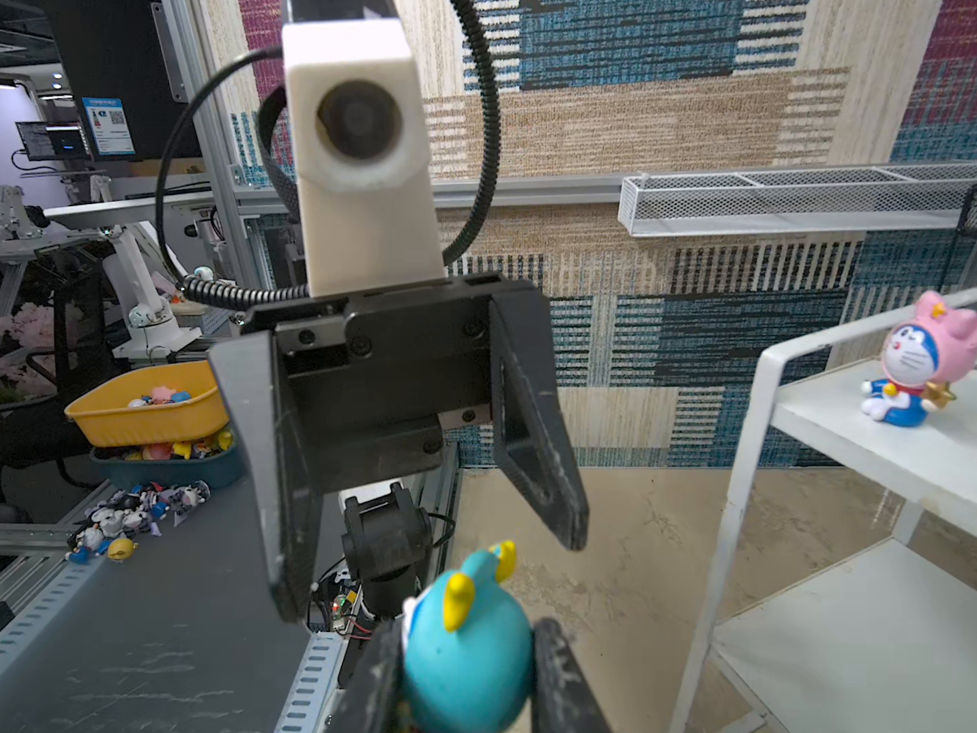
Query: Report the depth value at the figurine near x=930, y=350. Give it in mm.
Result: 185
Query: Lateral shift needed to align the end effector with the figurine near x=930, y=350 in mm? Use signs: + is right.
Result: 189
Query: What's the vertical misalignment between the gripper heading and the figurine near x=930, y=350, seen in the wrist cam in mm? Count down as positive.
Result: -18
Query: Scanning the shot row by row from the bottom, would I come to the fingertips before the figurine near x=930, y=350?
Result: yes
